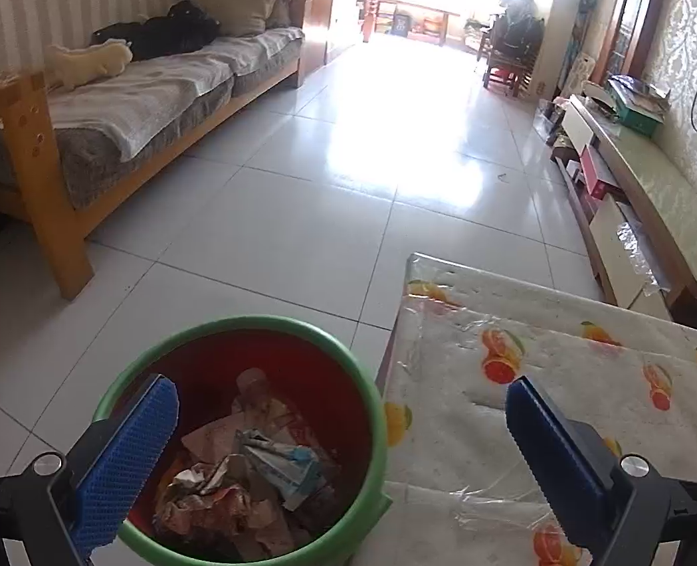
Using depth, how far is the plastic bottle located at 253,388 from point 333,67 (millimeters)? ~2832 mm.
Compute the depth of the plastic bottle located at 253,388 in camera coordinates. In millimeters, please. ~395 mm.
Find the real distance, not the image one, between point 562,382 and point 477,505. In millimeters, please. ~185 mm.
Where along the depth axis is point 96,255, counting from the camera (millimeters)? ~1039 mm.
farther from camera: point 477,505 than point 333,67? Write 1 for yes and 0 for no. 0
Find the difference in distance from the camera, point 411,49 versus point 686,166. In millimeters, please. ~2449 mm.
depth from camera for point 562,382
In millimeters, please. ~406 mm.
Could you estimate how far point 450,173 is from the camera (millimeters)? ~1691 mm.
